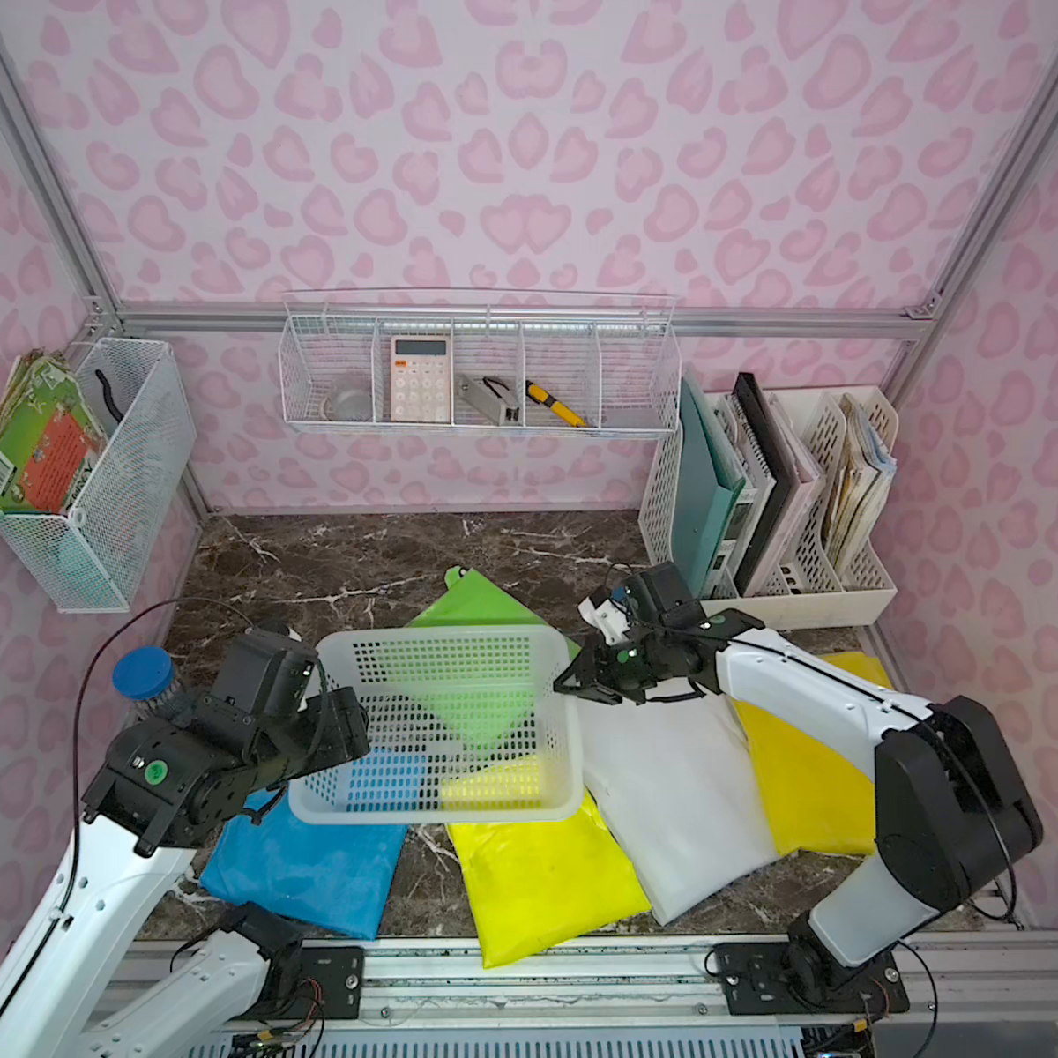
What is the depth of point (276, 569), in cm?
115.2
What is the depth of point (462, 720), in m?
0.93
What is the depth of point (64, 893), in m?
0.40
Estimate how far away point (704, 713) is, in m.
0.93
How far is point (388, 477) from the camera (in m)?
1.22
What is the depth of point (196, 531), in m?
1.27
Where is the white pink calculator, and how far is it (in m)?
(420, 372), 0.966 m
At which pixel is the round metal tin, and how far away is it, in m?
(343, 404), 0.953 m
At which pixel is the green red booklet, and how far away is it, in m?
(45, 433), 0.745 m
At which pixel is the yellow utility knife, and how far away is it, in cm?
(533, 391), 100.7 cm
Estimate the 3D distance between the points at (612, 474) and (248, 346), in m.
0.66
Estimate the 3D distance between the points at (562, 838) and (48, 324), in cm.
93.4
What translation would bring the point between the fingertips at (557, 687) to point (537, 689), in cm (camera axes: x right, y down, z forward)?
-1.9, 2.0, 8.7
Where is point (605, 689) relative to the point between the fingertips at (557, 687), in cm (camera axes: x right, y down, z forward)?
4.6, -1.3, -8.8
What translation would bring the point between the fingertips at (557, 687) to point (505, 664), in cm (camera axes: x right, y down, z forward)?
-6.5, -1.8, 8.0
